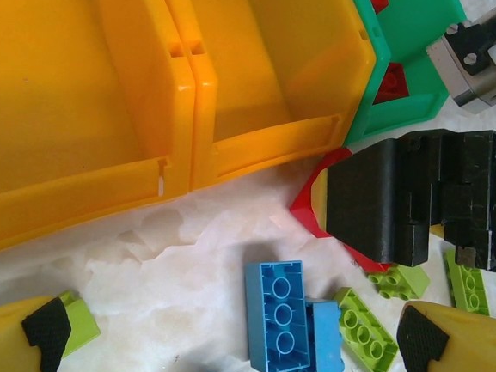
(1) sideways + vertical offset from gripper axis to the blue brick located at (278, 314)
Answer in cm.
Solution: Move 3.0 cm right and 9.1 cm down.
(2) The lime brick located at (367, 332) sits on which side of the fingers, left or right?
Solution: The lime brick located at (367, 332)? right.
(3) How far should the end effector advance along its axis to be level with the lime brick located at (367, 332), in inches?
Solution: Close to 4.2 in.
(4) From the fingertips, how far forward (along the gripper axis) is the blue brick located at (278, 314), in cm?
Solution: 8.8 cm along the approach axis.
